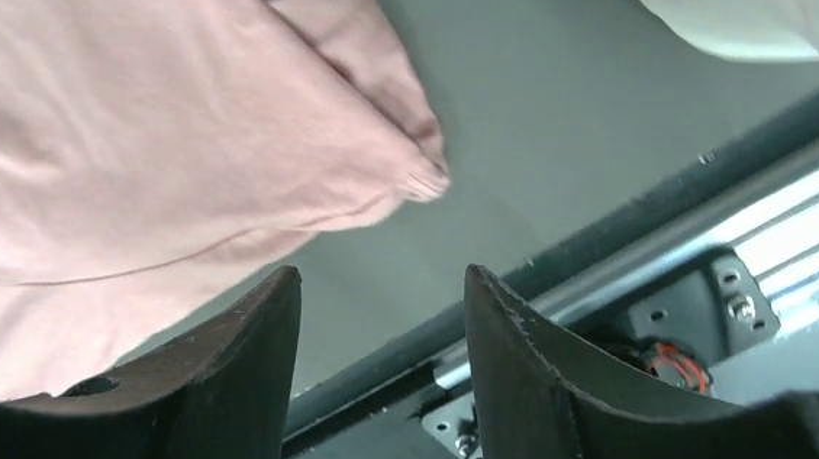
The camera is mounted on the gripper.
Estimate depth: the pink cloth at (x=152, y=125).
The depth of the pink cloth is 25.3 cm.
In which lateral direction, left or right, does the pink cloth sit relative to the gripper?
In the photo, the pink cloth is found to the left of the gripper.
